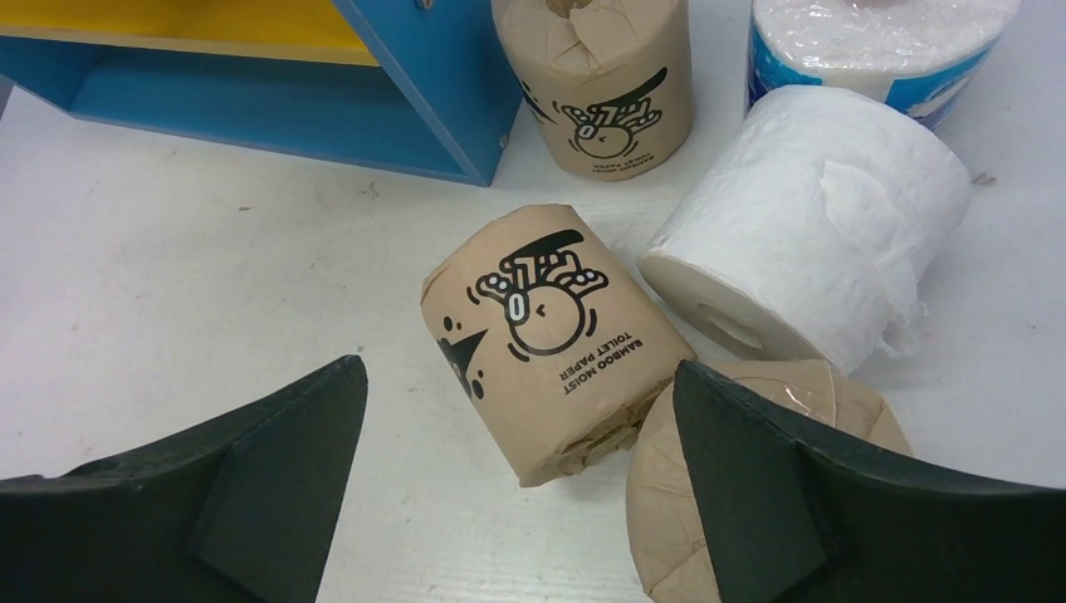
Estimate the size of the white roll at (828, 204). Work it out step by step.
True size ≈ 12.1 cm
Opposite edges: (749, 351), (882, 105)
Size in the image = sqrt((882 - 749)^2 + (351 - 105)^2) = 280 px
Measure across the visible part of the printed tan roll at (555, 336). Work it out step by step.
True size ≈ 9.8 cm
Opposite edges: (465, 390), (639, 287)
Size in the image = sqrt((639 - 465)^2 + (390 - 287)^2) = 202 px
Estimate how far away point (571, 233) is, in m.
0.27
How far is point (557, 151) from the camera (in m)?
0.36
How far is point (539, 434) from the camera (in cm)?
23.8
